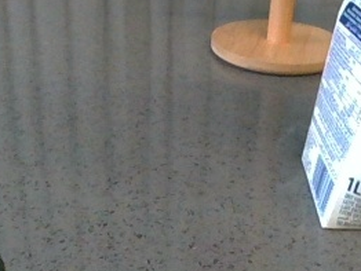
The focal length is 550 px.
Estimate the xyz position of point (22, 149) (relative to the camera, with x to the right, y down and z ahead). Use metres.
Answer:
(-0.103, 0.009, 0.359)

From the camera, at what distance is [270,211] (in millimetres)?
309

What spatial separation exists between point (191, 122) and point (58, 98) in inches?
4.27

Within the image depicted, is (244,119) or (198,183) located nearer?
(198,183)

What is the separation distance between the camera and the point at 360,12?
0.937 ft

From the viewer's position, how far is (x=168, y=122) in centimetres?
40.3

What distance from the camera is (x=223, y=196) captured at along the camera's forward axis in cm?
32.1

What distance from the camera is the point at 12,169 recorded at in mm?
336

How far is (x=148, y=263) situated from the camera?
26.6 cm

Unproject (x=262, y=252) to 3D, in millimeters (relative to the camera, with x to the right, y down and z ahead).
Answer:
(41, 59, 277)

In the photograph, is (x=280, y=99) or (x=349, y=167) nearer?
(x=349, y=167)

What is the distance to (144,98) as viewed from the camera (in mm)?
438

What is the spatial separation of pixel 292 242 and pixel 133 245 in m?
0.083

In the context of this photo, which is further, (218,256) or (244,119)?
(244,119)

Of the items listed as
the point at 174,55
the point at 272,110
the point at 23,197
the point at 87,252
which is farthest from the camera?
the point at 174,55

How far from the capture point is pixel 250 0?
2.349ft

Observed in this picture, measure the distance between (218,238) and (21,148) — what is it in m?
0.152

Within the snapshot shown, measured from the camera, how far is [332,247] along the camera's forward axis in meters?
0.283

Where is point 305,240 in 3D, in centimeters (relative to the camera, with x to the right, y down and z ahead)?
(6.5, 5.5, 28.7)

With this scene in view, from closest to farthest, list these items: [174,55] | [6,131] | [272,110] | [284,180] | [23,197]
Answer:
[23,197], [284,180], [6,131], [272,110], [174,55]

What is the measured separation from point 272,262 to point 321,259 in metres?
0.026

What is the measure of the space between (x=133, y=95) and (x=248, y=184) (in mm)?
149

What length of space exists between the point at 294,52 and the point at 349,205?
24.5cm
